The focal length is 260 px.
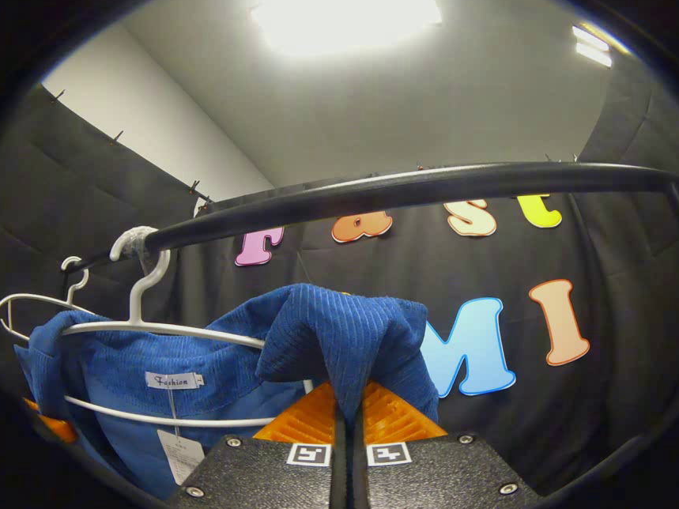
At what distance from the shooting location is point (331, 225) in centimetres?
92.6

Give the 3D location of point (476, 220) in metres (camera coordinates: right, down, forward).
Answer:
(0.457, -0.130, 0.759)

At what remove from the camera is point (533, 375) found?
0.428m

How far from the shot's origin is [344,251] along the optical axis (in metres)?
0.844

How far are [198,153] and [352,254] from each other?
1.948m

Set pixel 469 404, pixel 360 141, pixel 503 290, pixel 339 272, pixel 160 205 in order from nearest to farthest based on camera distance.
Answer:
pixel 469 404
pixel 503 290
pixel 339 272
pixel 160 205
pixel 360 141

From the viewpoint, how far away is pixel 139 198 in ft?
2.819

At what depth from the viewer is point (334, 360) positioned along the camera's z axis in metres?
0.107

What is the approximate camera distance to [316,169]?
102.43 inches

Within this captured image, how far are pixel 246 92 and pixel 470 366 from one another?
2.521 m

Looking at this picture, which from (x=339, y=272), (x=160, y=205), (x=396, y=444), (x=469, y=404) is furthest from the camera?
(x=160, y=205)

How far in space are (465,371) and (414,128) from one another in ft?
7.162

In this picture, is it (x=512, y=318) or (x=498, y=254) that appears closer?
(x=512, y=318)

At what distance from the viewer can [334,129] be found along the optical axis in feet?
6.800

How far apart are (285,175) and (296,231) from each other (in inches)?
79.63

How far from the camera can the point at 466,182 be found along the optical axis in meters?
0.092

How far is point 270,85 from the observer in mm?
1619

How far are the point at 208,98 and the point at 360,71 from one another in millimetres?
1389

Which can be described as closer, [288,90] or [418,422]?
[418,422]

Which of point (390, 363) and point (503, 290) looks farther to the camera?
point (503, 290)

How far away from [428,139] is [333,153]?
0.943m

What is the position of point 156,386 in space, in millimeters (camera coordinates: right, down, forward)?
(-151, 120, 138)

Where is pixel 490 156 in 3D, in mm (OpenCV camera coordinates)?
(1503, -1126, 2049)
